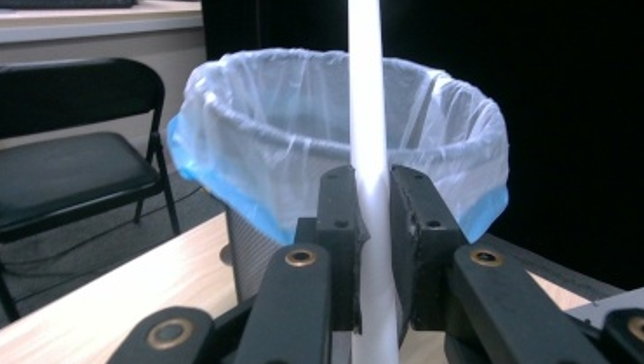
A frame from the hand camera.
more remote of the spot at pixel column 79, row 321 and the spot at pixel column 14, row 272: The spot at pixel column 14, row 272
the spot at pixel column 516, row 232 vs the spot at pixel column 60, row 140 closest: The spot at pixel column 60, row 140
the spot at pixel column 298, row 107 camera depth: 41 cm
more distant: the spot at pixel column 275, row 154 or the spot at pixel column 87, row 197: The spot at pixel column 87, row 197
